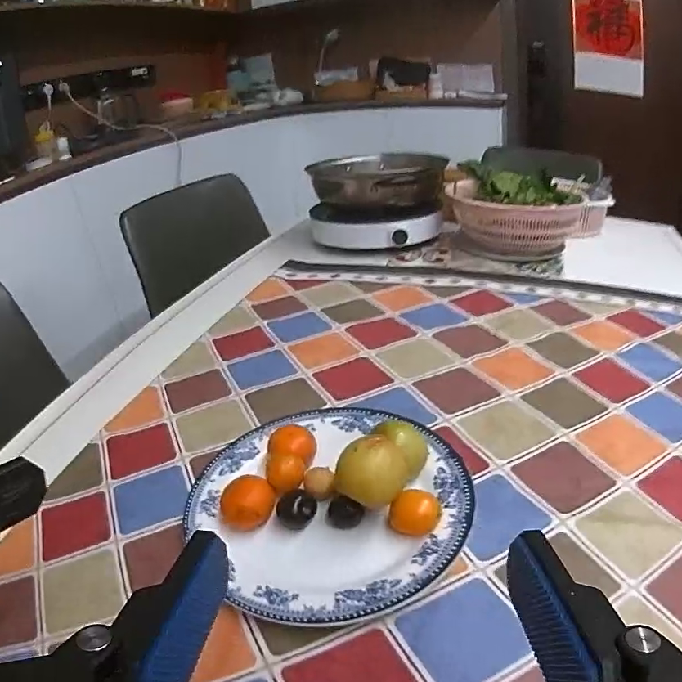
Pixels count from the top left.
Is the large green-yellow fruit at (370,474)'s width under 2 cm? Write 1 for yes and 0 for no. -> 0
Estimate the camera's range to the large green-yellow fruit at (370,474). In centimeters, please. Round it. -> About 33 cm
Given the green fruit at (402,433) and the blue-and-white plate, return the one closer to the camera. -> The blue-and-white plate
